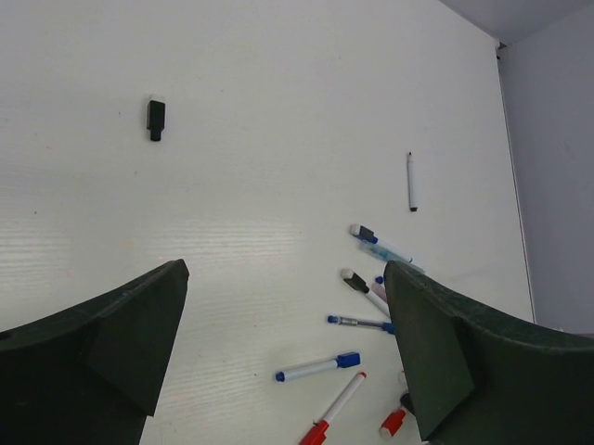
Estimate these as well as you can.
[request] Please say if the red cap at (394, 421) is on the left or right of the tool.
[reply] right
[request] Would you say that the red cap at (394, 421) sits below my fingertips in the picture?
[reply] yes
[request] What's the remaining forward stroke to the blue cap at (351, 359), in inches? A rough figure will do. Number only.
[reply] 2
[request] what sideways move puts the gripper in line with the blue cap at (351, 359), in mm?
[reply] right by 62
